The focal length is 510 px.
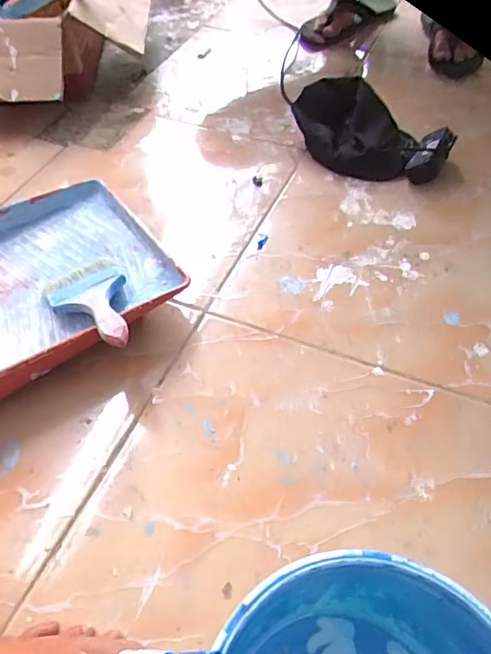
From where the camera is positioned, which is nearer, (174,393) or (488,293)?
(174,393)

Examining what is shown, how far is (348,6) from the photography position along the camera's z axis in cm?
115.6

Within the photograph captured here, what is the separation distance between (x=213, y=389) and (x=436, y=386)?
25.9 centimetres

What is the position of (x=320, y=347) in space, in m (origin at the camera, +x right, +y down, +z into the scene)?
(0.092, 0.026, 0.631)

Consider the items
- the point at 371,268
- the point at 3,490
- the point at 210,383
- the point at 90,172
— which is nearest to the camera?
the point at 3,490

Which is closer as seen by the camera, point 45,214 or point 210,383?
point 210,383

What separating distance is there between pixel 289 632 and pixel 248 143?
771mm

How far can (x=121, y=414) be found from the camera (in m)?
0.583

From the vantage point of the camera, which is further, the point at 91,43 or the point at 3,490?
the point at 91,43

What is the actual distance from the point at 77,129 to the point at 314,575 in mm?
923

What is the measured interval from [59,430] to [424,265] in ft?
1.701

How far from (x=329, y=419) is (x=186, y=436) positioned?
15.9cm

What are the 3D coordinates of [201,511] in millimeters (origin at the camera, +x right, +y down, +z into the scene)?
(-44, 184, 511)

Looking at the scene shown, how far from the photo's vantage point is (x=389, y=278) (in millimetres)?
699

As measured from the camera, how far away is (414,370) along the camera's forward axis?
1.992 ft

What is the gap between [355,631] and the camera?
1.374 ft

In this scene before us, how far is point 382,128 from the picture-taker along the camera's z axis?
32.37 inches

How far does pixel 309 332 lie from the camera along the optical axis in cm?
64.5

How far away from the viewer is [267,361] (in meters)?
0.623

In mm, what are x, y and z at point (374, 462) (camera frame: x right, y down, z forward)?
(136, 143, 542)

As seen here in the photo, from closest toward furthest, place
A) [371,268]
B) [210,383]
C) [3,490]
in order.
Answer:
[3,490], [210,383], [371,268]

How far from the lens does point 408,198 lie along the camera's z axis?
810 millimetres
